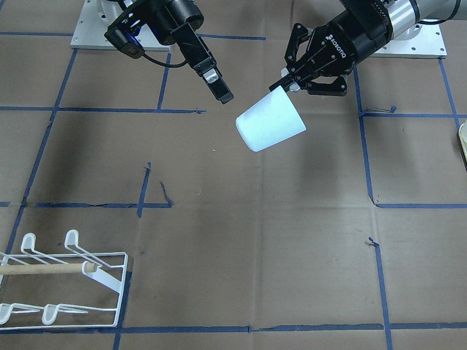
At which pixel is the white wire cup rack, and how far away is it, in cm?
(77, 288), 75.0 cm
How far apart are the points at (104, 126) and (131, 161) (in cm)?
12.1
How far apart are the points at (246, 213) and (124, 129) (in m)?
0.357
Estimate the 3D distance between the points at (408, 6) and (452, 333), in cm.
59.1
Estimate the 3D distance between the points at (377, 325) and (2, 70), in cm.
105.3
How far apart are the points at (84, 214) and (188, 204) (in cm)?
21.2
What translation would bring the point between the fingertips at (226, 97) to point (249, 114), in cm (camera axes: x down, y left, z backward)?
2.6, -3.7, 2.4
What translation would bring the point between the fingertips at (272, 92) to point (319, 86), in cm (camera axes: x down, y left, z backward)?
-0.6, -6.9, 2.0
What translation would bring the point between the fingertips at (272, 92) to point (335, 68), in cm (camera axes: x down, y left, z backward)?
-3.2, -9.2, 1.8
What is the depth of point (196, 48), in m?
0.516
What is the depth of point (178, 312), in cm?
74.1
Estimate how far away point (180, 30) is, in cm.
52.0
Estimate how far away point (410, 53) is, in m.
1.084
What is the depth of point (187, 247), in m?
0.803
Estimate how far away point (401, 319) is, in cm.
75.3
